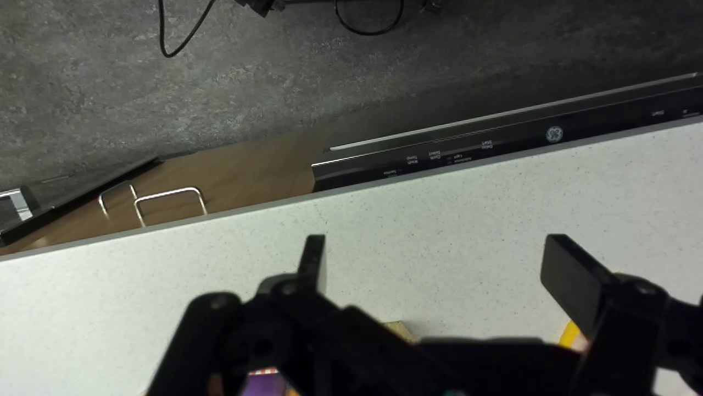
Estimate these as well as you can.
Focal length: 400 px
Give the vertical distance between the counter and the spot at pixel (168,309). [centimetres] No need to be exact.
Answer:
About 0 centimeters.
